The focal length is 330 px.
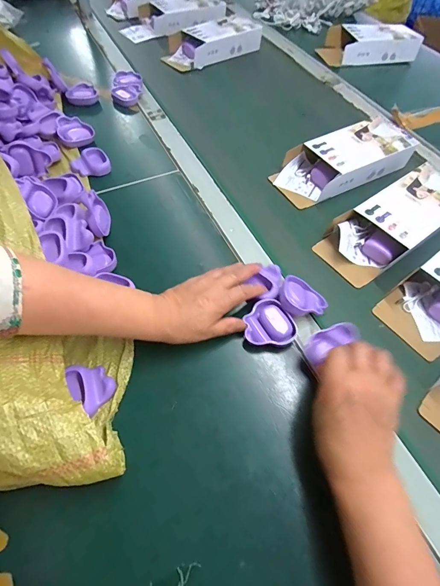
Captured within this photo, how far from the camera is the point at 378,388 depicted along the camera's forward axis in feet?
0.996

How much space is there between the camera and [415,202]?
1.598 feet

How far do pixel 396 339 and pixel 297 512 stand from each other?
9.46 inches

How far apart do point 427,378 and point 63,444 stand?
40.4 cm

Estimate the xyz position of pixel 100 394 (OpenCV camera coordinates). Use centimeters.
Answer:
(-13.2, 11.2, 36.8)

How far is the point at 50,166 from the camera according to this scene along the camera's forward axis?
0.565 metres

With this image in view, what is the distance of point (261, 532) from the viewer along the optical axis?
0.310m

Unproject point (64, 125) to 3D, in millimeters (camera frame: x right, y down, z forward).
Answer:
(-279, -302, 600)

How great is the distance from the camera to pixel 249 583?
0.293m

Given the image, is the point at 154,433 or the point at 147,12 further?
the point at 147,12

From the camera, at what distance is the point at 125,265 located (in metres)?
0.462

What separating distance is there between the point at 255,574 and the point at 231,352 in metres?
0.211

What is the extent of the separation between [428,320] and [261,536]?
1.088 feet

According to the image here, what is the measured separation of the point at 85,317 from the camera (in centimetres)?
33.1

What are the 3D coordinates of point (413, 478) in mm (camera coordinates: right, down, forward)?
(283, 271, 488)

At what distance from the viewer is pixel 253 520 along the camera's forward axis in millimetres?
315

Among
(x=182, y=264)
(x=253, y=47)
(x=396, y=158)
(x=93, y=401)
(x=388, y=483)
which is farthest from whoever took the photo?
(x=253, y=47)

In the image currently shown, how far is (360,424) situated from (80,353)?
31.0 cm

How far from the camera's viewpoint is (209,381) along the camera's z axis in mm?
396

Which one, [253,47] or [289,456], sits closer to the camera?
[289,456]

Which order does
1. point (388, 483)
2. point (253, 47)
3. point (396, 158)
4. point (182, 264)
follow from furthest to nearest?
1. point (253, 47)
2. point (396, 158)
3. point (182, 264)
4. point (388, 483)

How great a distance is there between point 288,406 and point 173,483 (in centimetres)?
14.7

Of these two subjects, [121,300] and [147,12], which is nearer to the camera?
[121,300]
